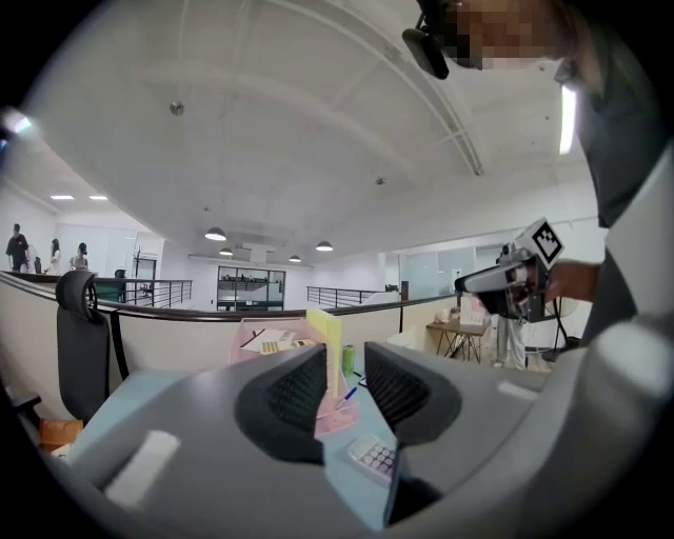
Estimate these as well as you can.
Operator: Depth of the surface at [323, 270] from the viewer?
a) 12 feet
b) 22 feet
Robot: b
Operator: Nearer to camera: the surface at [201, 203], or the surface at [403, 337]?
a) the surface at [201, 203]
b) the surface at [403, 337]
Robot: b
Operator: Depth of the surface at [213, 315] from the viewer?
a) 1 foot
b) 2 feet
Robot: b
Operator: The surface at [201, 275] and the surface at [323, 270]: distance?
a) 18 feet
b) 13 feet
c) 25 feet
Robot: a
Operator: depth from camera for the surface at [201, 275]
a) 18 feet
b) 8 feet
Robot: a
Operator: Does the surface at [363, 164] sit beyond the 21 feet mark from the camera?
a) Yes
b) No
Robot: b
